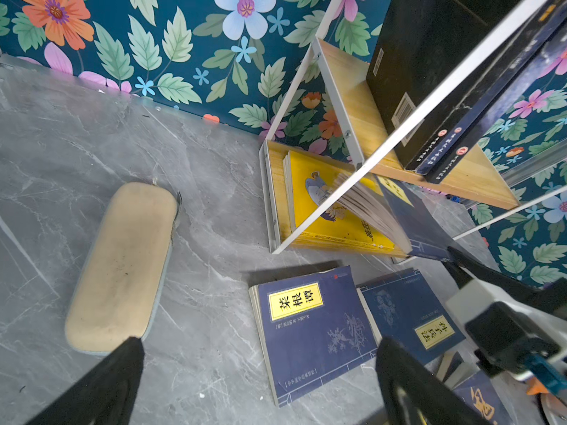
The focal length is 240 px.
- Could you tell me how far apart the yellow label near [296, 301] and the point at [63, 409] really are in centimetres? Answer in a sentence.
- A straight line from the yellow label near [296, 301] to the point at [63, 409] would be 29.7 centimetres long.
- Could you tell me how far apart the point at [183, 259] and the point at [347, 243] really are in centimetres? Answer in a sentence.
- A straight line from the point at [183, 259] to the point at [347, 243] would be 26.2 centimetres long.
- Could you tell me how far apart the point at [170, 121] and the point at [410, 320] really are in centimetres? Answer in a sentence.
- A straight line from the point at [170, 121] to the point at [410, 320] would be 53.1 centimetres long.
- Could you tell me how far apart the point at [534, 121] and the point at [397, 78] really are in centimetres? Answer in a sentence.
- A straight line from the point at [534, 121] to the point at [397, 78] would be 61.2 centimetres long.
- How much distance separates the camera from the yellow label near [296, 301] in centimetres? Answer in a sentence.
- The estimated depth of the yellow label near [296, 301] from the camera is 33.4 centimetres.
- Please compare the point at [534, 121] and the point at [183, 259] and say which is nearer to the camera. Answer in a sentence.
- Of the point at [534, 121] and the point at [183, 259], the camera is closer to the point at [183, 259].
- How far away from the viewer does the point at [347, 243] sit in centimetres? Answer in a sentence.
- From the lens, the point at [347, 243] is about 40.9 centimetres away.
